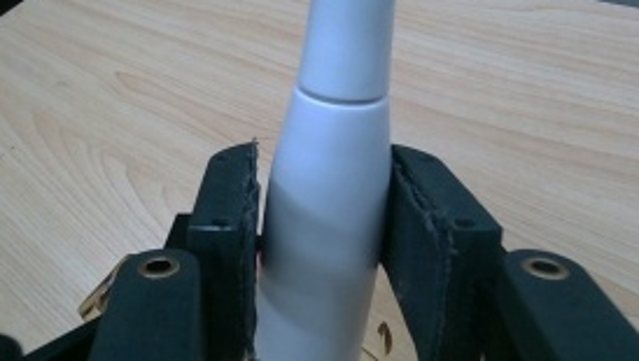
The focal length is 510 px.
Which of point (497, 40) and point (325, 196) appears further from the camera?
point (497, 40)

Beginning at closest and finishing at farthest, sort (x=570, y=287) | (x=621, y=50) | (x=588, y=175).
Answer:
1. (x=570, y=287)
2. (x=588, y=175)
3. (x=621, y=50)

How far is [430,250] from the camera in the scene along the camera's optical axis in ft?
0.259

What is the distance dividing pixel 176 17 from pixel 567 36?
254 millimetres

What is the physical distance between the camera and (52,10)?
1.256 ft

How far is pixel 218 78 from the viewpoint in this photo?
0.308 metres

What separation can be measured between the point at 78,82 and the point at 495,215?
0.266 meters

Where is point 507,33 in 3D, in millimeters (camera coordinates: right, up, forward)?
(109, 86, 302)

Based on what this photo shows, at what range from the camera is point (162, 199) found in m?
0.254

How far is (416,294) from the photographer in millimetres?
85

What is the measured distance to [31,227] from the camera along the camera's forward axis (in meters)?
0.252

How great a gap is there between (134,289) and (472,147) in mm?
217

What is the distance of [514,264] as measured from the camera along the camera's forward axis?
0.241ft

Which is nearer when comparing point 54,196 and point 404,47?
point 54,196

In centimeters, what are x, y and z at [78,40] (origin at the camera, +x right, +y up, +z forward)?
(-17.7, 10.3, 35.2)

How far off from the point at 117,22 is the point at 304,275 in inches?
13.15

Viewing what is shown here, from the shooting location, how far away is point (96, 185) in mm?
264

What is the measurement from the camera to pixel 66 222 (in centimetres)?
25.0

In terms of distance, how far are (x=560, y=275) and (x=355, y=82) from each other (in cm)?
4.0

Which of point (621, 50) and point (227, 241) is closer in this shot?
point (227, 241)

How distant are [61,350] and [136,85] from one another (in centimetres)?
27.6

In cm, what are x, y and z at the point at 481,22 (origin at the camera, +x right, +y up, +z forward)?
(9.8, 9.7, 31.2)

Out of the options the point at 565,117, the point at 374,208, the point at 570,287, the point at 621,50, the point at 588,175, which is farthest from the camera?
the point at 621,50
